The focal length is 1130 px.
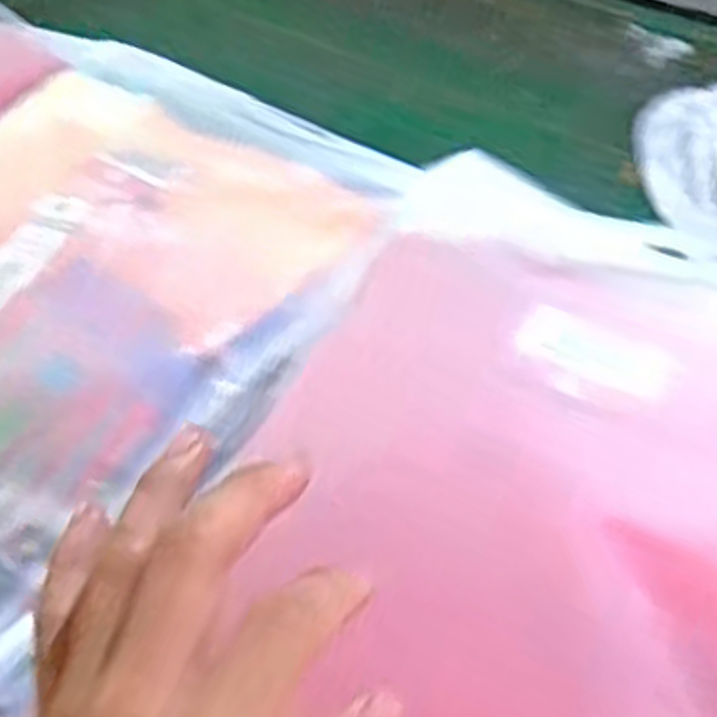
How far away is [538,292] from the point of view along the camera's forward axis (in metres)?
0.44

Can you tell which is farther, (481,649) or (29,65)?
(29,65)

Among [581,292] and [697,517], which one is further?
[581,292]

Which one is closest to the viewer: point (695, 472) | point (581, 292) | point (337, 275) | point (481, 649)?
point (481, 649)

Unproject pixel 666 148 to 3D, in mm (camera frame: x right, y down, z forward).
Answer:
(298, -206, 1116)

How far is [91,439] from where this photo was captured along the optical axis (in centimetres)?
44.5

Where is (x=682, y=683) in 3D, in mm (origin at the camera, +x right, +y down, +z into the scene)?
(91, 91, 350)

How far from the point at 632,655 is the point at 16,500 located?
22.4 centimetres

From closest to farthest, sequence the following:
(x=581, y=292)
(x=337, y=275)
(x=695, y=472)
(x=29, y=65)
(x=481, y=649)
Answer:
(x=481, y=649) < (x=695, y=472) < (x=581, y=292) < (x=337, y=275) < (x=29, y=65)

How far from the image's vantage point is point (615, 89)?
4.308 feet

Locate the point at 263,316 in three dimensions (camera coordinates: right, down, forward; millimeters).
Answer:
(-41, -18, 489)

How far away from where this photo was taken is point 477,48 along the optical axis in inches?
54.77

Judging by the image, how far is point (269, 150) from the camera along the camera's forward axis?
575 mm

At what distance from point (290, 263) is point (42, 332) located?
115 mm

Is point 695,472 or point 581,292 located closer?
point 695,472

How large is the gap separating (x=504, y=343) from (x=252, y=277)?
13.2cm

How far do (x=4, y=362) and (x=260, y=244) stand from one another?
12.7cm

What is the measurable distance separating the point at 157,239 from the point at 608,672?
269 mm

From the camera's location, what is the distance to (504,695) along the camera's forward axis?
34.5 centimetres

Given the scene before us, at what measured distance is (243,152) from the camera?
0.57 metres

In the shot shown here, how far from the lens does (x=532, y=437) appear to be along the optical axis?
1.309 feet

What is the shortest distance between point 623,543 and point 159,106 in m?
0.35

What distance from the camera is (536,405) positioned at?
1.335 feet
